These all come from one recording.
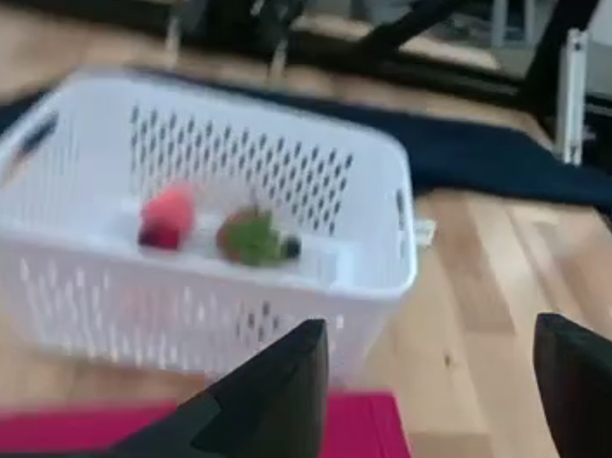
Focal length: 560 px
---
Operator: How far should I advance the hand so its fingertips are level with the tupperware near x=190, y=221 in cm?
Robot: 23.8 cm
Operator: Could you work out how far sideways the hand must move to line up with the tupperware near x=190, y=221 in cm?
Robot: Left 12.8 cm
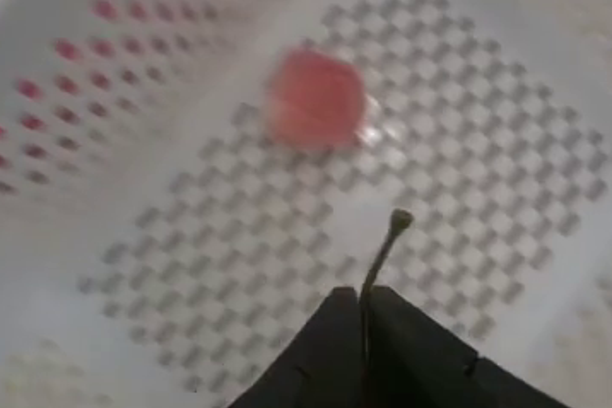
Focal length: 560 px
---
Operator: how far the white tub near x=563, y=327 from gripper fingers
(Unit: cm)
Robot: 9.8 cm
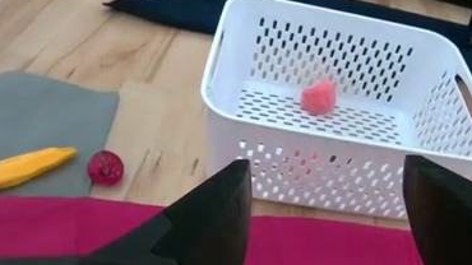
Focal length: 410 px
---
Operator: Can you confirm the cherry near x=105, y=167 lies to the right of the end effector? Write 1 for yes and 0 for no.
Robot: 0
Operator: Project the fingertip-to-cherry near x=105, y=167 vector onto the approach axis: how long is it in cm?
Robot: 14.6 cm
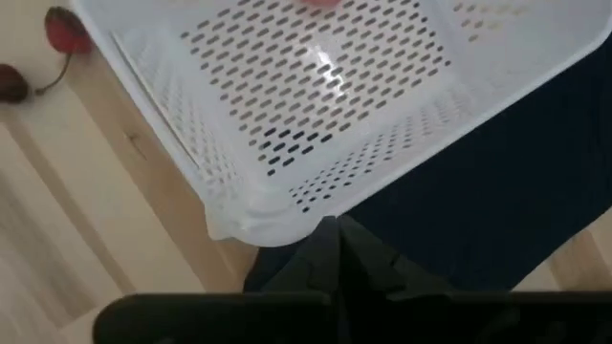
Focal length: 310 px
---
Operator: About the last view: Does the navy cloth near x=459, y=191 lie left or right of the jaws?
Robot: Right
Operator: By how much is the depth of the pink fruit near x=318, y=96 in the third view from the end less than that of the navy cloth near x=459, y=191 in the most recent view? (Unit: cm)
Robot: 5.3 cm
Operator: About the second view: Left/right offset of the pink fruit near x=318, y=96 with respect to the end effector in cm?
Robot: Left 0.7 cm
